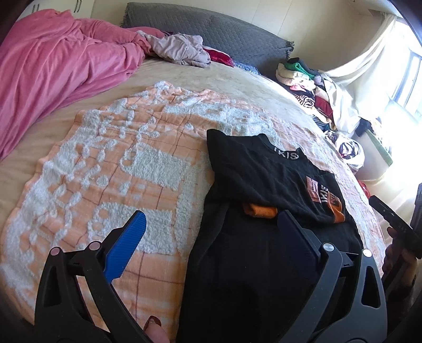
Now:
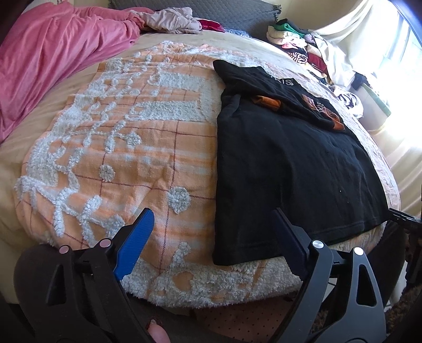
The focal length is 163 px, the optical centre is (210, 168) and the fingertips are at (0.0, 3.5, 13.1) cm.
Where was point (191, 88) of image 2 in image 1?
[169, 184]
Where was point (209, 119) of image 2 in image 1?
[182, 248]
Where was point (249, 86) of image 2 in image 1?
[242, 190]
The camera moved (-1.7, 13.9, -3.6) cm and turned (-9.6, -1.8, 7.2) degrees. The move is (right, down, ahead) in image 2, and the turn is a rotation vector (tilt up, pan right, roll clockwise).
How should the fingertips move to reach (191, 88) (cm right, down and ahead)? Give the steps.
Match in image 1: (169, 184)
Lens distortion: too large to triangulate
Depth by eye ≈ 27.7 cm
Right of the camera ≈ -3.6 cm
Down from the camera ≈ -14.8 cm
From the fingertips = (right, down, depth) − fingertips = (-3.6, -14.8, 27.7) − (0.0, 3.5, 13.1) = (-3.6, -18.3, 14.6) cm
Between the fingers? no
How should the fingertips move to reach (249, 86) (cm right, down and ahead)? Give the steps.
Match in image 1: (242, 190)
Lens distortion: too large to triangulate
Depth by eye ≈ 26.8 cm
Right of the camera ≈ 7.2 cm
Down from the camera ≈ -15.1 cm
From the fingertips = (right, down, depth) − fingertips = (7.2, -15.1, 26.8) − (0.0, 3.5, 13.1) = (7.2, -18.6, 13.7) cm
Between the fingers? no
